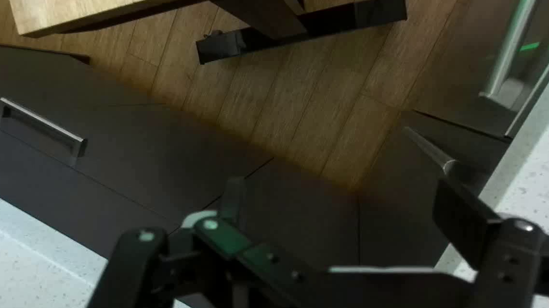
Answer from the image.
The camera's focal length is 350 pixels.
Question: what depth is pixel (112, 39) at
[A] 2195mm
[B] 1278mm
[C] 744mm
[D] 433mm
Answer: B

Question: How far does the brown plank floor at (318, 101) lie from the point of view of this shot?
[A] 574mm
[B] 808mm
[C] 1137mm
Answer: C

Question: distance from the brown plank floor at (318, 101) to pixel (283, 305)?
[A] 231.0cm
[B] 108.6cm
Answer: B

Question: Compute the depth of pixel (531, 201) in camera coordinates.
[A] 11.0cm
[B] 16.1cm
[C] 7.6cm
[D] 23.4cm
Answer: D

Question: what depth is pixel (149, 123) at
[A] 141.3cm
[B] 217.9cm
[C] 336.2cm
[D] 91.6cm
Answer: D

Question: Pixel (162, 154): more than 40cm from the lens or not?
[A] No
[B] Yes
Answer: B

